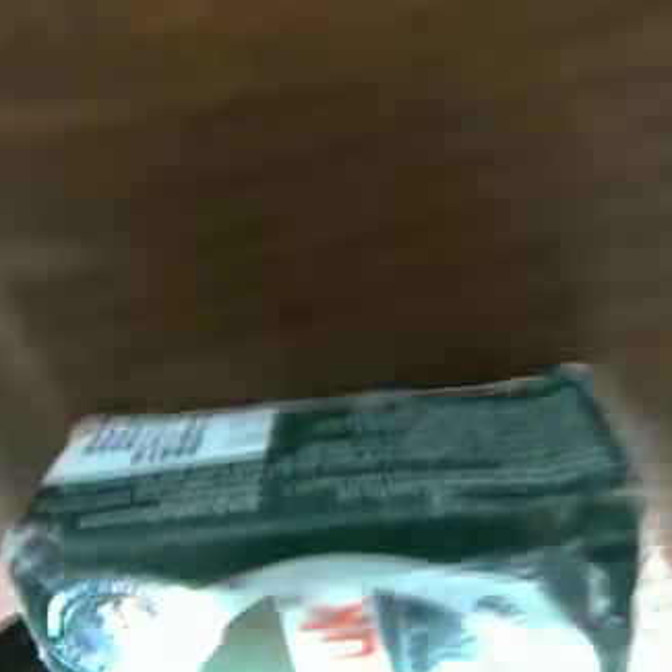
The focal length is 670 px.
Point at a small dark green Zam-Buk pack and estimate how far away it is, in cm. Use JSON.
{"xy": [327, 571], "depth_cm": 6.0}
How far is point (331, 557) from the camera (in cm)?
6.0
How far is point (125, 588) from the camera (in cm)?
6.1
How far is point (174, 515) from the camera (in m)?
0.063
